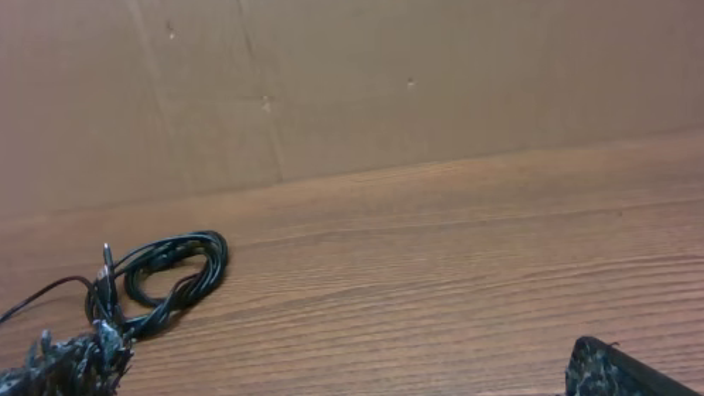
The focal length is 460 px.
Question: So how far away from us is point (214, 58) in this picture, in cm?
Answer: Somewhere near 58.5 centimeters.

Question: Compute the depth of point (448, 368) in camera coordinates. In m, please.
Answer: The camera is 0.313 meters from point (448, 368).

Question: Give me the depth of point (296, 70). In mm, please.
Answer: Maybe 583 millimeters.

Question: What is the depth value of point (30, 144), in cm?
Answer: 66.1 centimeters or so.

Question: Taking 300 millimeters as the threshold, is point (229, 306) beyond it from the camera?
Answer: yes

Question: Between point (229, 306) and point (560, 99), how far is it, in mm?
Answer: Around 459 millimeters, point to point.

